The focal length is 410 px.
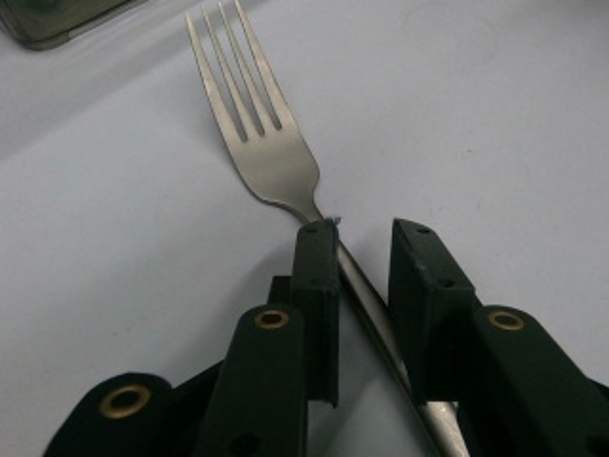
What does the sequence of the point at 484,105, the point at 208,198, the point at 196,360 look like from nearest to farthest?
the point at 196,360
the point at 208,198
the point at 484,105

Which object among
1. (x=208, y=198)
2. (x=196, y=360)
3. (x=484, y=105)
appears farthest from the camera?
(x=484, y=105)

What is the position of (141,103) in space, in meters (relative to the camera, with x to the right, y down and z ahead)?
(-0.054, -0.042, 0.140)

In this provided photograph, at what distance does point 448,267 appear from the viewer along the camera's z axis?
0.247ft

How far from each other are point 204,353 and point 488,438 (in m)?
0.068

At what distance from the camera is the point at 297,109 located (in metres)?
0.143

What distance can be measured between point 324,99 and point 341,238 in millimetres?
55

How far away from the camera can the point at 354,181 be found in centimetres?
13.0

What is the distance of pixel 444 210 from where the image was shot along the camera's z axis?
0.127m

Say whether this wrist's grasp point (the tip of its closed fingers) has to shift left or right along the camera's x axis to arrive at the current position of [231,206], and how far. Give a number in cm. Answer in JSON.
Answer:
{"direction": "left", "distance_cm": 3.8}

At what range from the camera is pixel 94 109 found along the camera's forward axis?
0.138 meters

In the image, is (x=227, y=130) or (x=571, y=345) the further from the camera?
(x=227, y=130)

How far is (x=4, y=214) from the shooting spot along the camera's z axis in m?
0.120

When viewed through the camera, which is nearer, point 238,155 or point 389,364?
point 389,364

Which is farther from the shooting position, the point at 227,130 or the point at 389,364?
the point at 227,130

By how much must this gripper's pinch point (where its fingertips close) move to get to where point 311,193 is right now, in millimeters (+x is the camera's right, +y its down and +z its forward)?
(-14, -17, 13)

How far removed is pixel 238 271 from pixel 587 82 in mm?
154

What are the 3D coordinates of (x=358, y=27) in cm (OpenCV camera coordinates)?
(2.2, -8.1, 16.5)

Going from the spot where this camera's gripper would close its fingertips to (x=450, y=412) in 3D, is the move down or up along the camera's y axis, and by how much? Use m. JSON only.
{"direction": "down", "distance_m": 0.032}

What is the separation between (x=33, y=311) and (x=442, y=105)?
0.142 meters

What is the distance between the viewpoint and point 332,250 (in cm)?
8.6

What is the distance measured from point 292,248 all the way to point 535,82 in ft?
0.390

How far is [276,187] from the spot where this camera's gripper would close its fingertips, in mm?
34

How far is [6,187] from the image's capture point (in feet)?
0.405

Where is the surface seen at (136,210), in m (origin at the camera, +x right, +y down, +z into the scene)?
(-0.049, -0.005, 0.122)

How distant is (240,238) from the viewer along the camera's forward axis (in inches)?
4.68

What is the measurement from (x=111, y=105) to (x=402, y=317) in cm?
11.7
